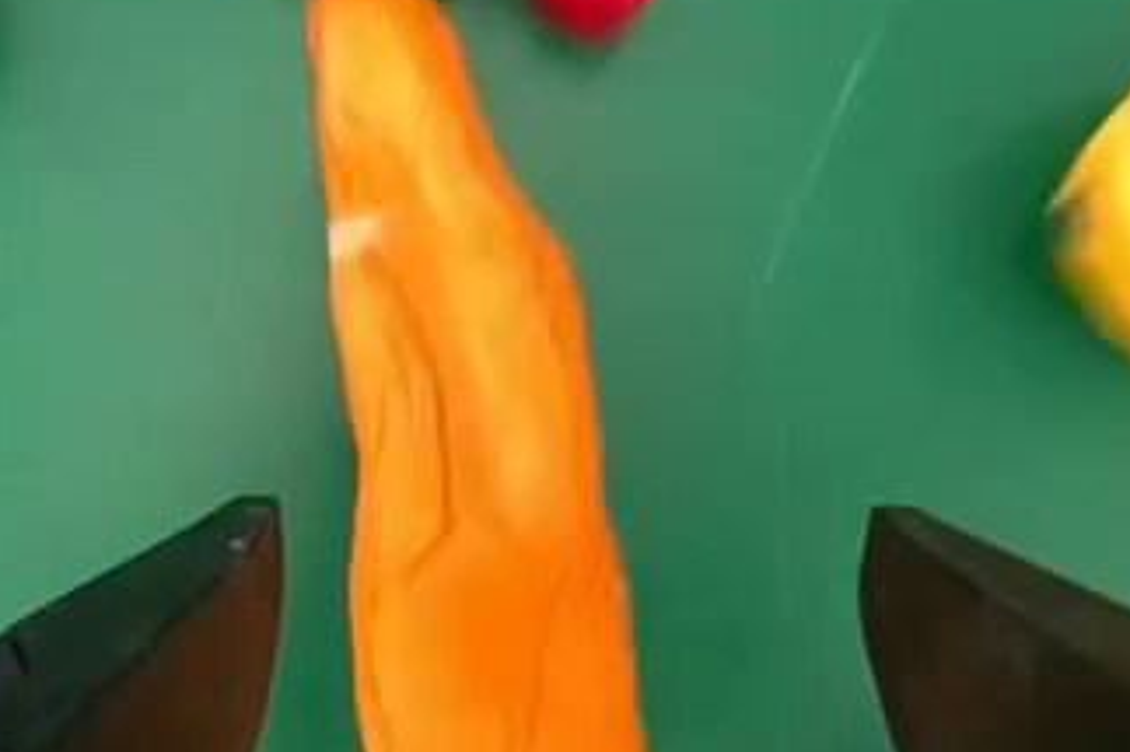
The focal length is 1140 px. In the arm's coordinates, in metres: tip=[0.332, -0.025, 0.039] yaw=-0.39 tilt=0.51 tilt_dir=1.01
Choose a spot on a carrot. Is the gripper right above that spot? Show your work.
Carrot: pixel (474, 480)
Going straight down, the gripper lands at: (534, 562)
Offset right in the picture ≈ -0.007 m
Offset up in the picture ≈ 0.008 m
Picture right, in the arm's axes = (cos(yaw), sin(yaw)) = (cos(-0.39), sin(-0.39)) = (0.925, -0.380)
Picture up, in the arm's axes = (-sin(yaw), cos(yaw)) = (0.380, 0.925)
Move = offset right × picture right + offset up × picture up = -0.007 × (0.925, -0.380) + 0.008 × (0.380, 0.925) = (-0.003, 0.010) m
New position = tip + move = (0.332, -0.025) + (-0.003, 0.010) = (0.329, -0.015) m
Distance to move = √((-0.003)² + 0.010²) = 0.010 m
Lined up (within 0.02 m)? 0.010 < 0.02, so yes
